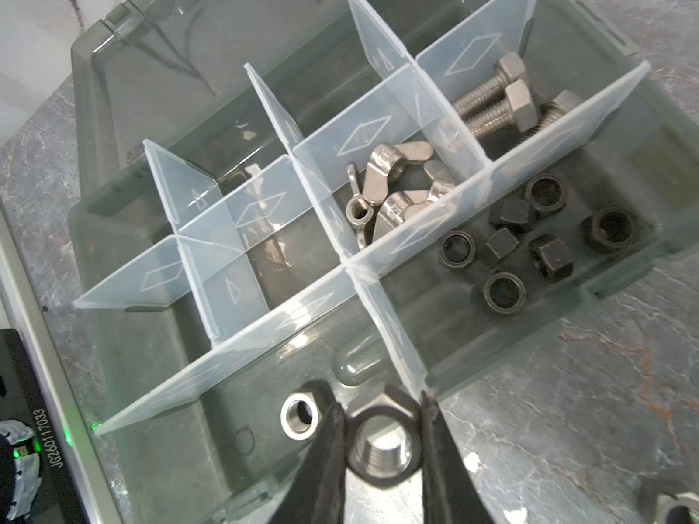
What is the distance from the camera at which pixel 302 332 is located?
19.3 cm

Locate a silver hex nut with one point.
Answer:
[381,449]

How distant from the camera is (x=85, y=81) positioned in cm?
29.1

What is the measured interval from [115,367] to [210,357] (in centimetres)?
7.7

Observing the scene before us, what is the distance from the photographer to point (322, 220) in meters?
0.137

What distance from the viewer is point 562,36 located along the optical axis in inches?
5.27

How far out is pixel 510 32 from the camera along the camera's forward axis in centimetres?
14.7

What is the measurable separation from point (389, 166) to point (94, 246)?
193mm

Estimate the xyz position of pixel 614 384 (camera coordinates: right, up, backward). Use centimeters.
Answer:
(13.3, -5.8, -13.6)

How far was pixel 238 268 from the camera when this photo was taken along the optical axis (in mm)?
198

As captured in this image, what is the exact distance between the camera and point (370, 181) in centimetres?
17.5

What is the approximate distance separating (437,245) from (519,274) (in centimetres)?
4.7

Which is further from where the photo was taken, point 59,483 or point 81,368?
point 81,368

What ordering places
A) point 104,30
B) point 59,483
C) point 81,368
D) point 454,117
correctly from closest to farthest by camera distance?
1. point 454,117
2. point 59,483
3. point 81,368
4. point 104,30

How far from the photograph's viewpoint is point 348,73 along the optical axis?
0.205 metres

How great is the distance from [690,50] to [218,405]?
34.8 cm

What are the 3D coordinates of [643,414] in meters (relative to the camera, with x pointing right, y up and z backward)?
(0.143, -0.070, -0.131)

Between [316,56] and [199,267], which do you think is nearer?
[199,267]
